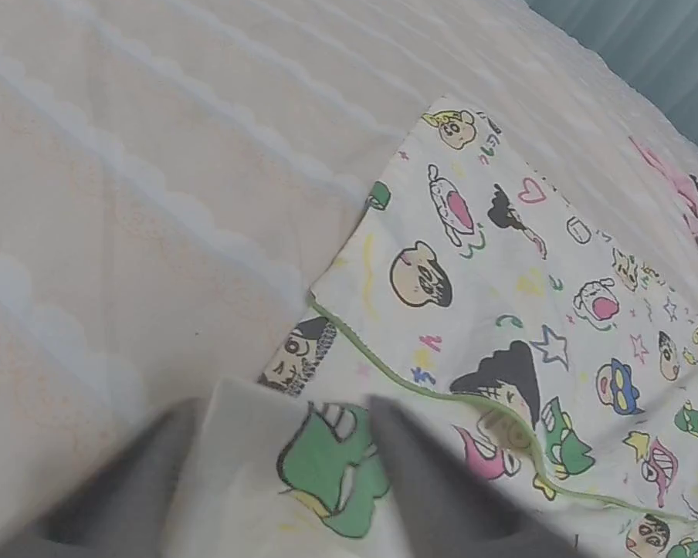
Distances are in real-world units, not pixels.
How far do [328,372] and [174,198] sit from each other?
0.10 meters

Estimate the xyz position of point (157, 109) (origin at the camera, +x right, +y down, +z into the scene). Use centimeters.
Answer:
(-10.5, -9.2, 19.0)

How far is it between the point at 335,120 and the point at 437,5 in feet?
1.39

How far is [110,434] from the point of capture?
117 millimetres

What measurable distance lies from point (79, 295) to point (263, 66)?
8.02 inches

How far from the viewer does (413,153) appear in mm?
268

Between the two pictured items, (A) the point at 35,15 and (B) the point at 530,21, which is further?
(B) the point at 530,21

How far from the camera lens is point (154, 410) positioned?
0.13 m

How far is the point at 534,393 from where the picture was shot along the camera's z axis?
0.19 meters

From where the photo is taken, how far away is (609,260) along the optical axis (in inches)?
12.65

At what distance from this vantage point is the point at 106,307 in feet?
0.44

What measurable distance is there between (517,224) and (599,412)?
134mm

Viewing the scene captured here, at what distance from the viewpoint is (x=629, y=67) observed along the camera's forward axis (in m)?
1.19

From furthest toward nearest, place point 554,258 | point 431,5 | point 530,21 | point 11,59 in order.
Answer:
1. point 530,21
2. point 431,5
3. point 554,258
4. point 11,59

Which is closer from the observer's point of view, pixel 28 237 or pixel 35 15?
pixel 28 237

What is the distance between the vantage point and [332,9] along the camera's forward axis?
0.36m

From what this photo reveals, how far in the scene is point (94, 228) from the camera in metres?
0.14

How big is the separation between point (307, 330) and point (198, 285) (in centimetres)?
4.9

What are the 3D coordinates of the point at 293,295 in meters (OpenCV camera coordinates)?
(-0.024, 0.008, 0.177)

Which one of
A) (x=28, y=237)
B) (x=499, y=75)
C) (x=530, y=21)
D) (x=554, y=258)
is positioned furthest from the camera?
(x=530, y=21)

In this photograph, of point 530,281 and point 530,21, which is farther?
point 530,21

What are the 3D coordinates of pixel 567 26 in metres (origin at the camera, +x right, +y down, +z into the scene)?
(0.790, -0.812, 1.134)

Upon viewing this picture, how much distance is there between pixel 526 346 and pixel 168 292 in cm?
17.3
